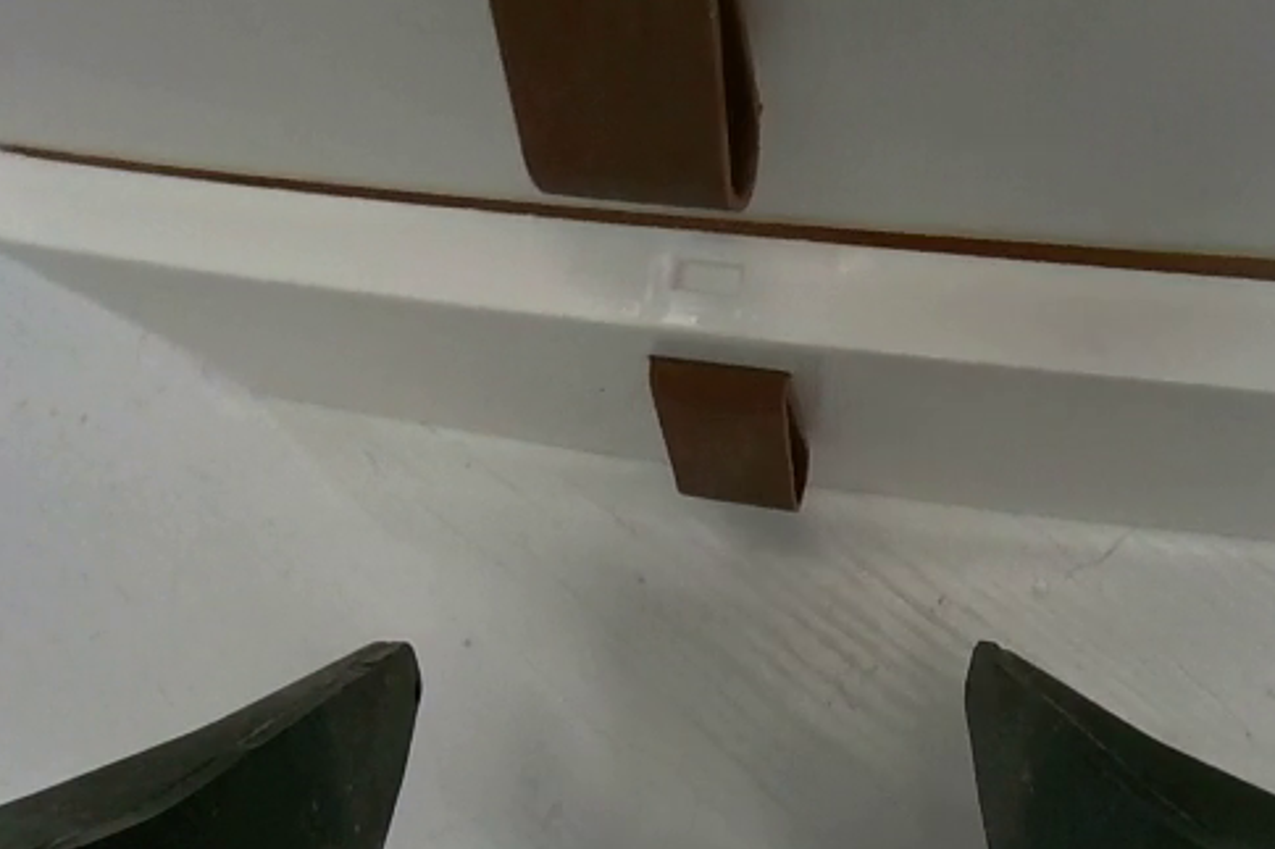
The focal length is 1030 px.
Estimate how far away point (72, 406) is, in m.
0.234
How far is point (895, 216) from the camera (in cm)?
12.4
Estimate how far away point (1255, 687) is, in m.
0.179
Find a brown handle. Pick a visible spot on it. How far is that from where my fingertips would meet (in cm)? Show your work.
Where the fingertips would meet: at (687, 674), depth ≈ 14.9 cm
Brown handle: at (621, 38), depth ≈ 8.5 cm
Ahead = object depth - fingertip depth = 8.5 - 14.9 = -6.4 cm
Right of the fingertips ≈ -0.3 cm
Down from the fingertips ≈ -6.0 cm
Total distance = sqrt(ahead^2 + right^2 + down^2) = sqrt((-6.4)^2 + (-0.3)^2 + (-6.0)^2) = 8.8 cm
